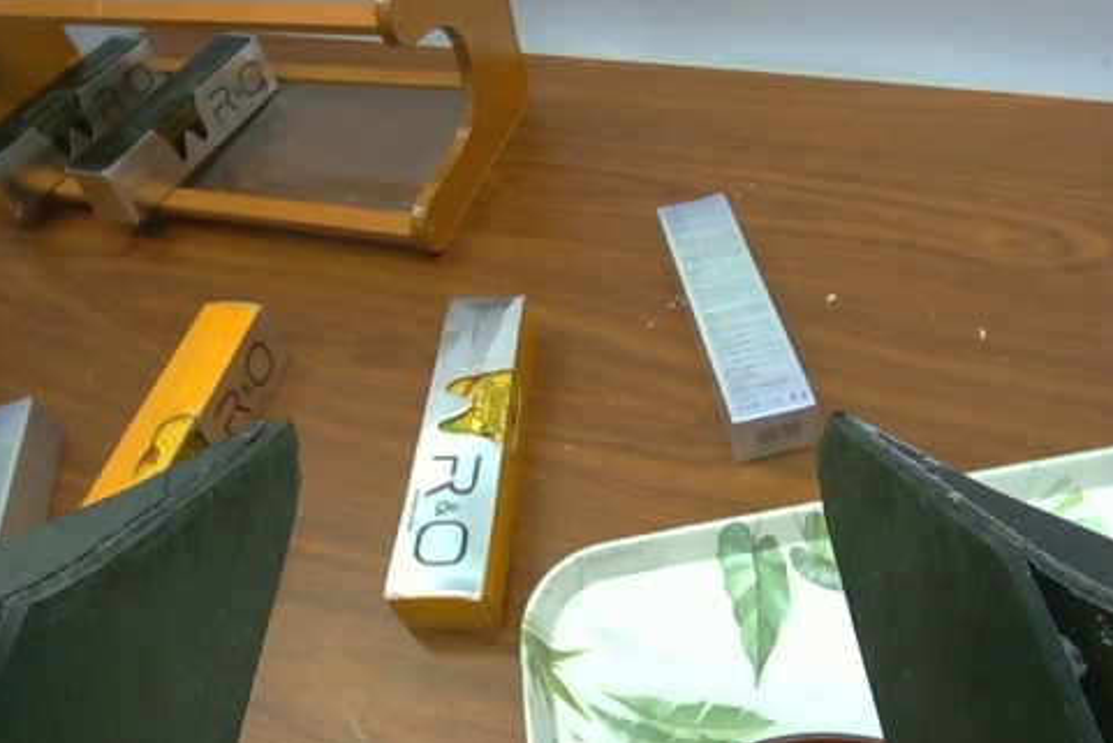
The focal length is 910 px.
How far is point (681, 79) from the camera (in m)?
0.72
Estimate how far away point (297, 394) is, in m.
0.57
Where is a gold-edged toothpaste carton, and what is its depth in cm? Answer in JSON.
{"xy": [450, 554], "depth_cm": 42.8}
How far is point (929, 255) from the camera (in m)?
0.55
